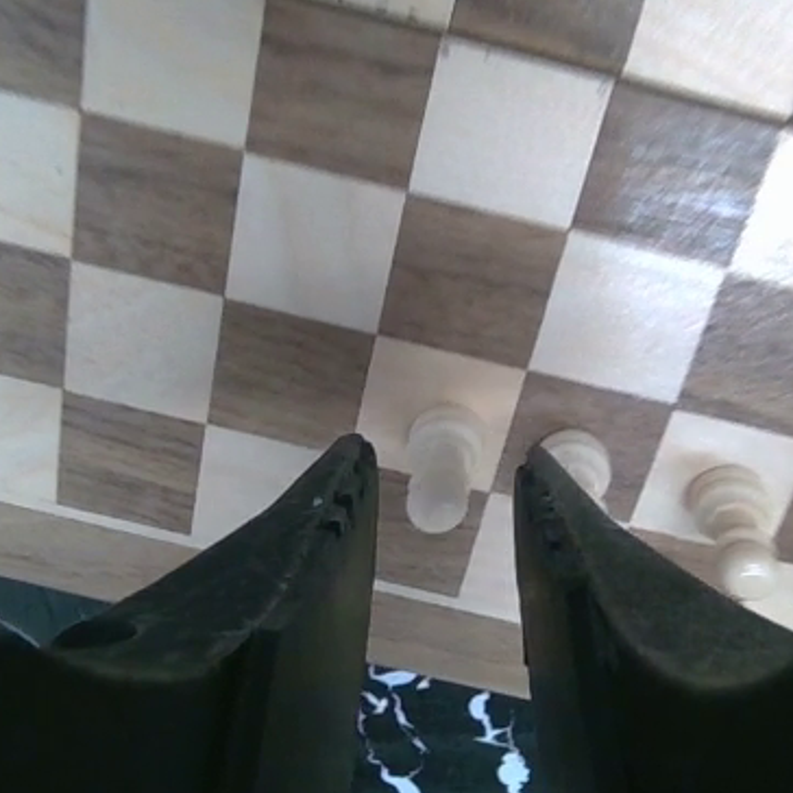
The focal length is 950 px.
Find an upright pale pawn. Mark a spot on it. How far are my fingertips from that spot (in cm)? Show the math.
Where the fingertips would meet: at (440, 463), depth ≈ 14.9 cm
Upright pale pawn: at (434, 489), depth ≈ 18.6 cm
Ahead = object depth − fingertip depth = 18.6 − 14.9 = 3.7 cm
Right of the fingertips ≈ -0.2 cm
Down from the fingertips ≈ 0.9 cm
Total distance = √(ahead² + right² + down²) = √(3.7² + (-0.2)² + 0.9²) = 3.8 cm
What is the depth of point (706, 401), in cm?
18.7
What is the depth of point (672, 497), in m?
0.20
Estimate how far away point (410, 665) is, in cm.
22.2
